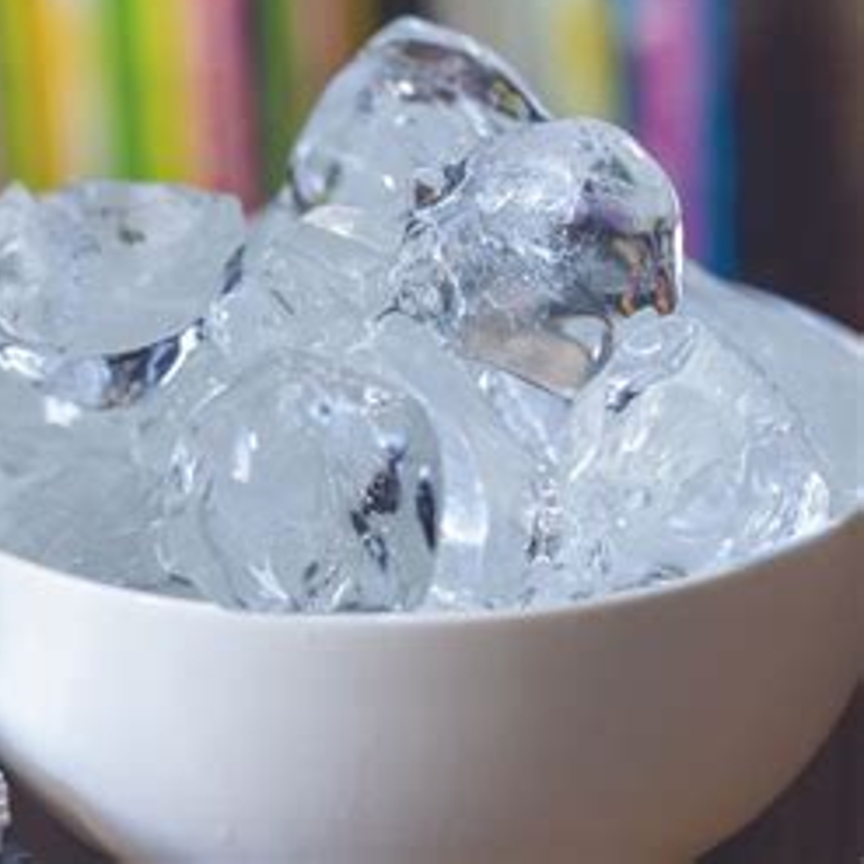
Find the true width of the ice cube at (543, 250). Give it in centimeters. Approx. 5.3 centimeters.
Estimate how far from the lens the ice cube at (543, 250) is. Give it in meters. Approx. 0.698 meters.
